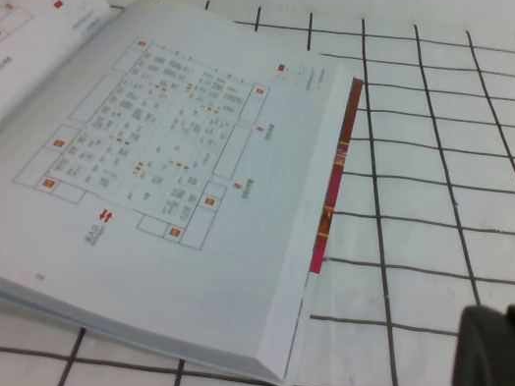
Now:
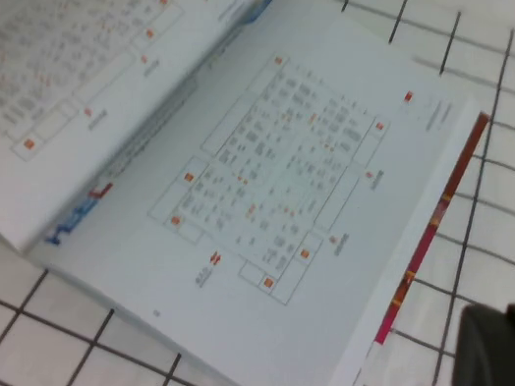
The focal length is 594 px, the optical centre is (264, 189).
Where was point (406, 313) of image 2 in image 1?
[335, 241]
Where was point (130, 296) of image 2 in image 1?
[1, 265]
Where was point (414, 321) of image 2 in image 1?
[346, 246]
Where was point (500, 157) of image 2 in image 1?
[383, 106]
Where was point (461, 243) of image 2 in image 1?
[370, 175]
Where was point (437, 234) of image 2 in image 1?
[345, 172]
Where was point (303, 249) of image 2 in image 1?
[206, 198]
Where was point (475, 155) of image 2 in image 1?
[360, 109]
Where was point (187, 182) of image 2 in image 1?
[57, 147]
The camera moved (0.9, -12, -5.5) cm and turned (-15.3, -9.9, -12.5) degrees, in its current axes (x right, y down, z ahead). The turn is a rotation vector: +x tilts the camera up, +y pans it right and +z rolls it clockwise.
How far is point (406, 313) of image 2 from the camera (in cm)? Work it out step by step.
Match in image 1: (335, 241)
Lens distortion: small
Without the rotation = (335, 241) rotated by (15.3, 9.9, 12.5) degrees = (447, 108)
Disparity in y = 108 - 313 = -205 px
Pixels from centre = 108 - 189 = -81 px
Depth = (focal length * move down - pixels from centre * move ahead) / disparity = (594 * (-12) - (-81) * (-5.5)) / (-205) = (-7128 - 445.5) / (-205) = -7573.5 / (-205) = 36.9 cm
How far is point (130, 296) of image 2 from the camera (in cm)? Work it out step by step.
Match in image 1: (1, 265)
Lens distortion: small
Without the rotation = (1, 265) rotated by (15.3, 9.9, 12.5) degrees = (121, 61)
Disparity in y = 61 - 296 = -235 px
Pixels from centre = 61 - 189 = -128 px
Depth = (focal length * move down - pixels from centre * move ahead) / disparity = (594 * (-12) - (-128) * (-5.5)) / (-235) = (-7128 - 704) / (-235) = -7832 / (-235) = 33.3 cm
